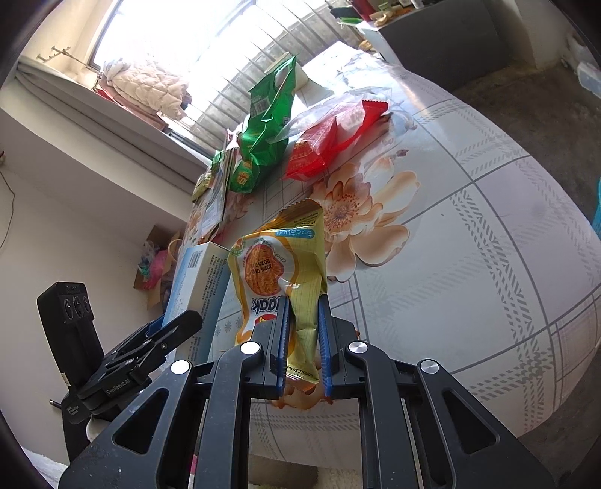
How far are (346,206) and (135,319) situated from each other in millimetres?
1760

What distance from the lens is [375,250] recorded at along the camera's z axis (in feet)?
0.466

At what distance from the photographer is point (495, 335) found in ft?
0.242

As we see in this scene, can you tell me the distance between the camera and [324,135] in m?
0.210

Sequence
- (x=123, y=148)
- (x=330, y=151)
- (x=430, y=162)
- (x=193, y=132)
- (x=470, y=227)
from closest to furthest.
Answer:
(x=470, y=227) → (x=430, y=162) → (x=330, y=151) → (x=123, y=148) → (x=193, y=132)

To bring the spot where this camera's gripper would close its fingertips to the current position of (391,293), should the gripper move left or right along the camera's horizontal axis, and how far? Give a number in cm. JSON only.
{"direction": "right", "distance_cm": 4.7}

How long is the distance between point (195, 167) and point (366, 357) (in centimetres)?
168.1

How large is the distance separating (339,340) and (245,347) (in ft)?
0.119

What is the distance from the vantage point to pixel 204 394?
2.43 inches

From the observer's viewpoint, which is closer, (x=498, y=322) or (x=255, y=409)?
(x=498, y=322)

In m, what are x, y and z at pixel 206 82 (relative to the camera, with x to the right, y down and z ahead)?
(-0.960, -1.564, 1.666)

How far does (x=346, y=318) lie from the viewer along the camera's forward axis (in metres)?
0.136

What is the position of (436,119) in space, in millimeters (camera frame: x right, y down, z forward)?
(108, -104, 148)

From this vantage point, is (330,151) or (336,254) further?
(330,151)

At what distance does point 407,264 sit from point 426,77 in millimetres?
942

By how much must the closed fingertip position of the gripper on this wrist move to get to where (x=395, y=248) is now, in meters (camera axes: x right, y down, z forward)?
(0.053, -0.035, 0.003)

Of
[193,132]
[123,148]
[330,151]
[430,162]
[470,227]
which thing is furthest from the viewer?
[193,132]

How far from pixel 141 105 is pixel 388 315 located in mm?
2176

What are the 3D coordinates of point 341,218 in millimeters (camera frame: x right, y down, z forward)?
(28, -21, 177)

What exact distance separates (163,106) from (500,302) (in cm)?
215.8

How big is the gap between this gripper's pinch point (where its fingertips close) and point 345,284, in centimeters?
3.2

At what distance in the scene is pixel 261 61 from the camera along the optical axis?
161.3 cm

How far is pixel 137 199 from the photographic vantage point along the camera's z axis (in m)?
1.127

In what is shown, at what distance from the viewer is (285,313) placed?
4.14 inches

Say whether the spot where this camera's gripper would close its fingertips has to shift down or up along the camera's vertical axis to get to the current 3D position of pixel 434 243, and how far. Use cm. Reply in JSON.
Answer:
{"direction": "up", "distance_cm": 3.8}

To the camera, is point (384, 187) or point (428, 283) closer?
point (428, 283)

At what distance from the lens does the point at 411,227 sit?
130 millimetres
